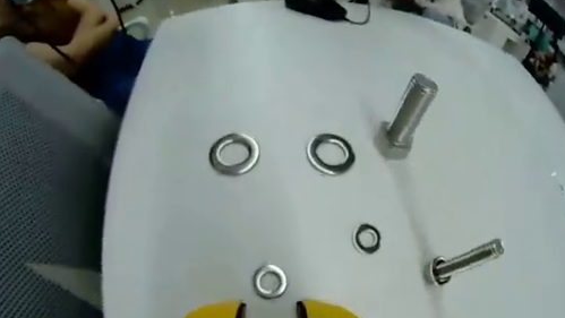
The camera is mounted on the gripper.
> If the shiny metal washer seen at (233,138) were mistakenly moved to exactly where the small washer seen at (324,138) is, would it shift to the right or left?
right
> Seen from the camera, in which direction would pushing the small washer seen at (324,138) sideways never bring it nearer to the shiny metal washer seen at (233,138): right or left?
right
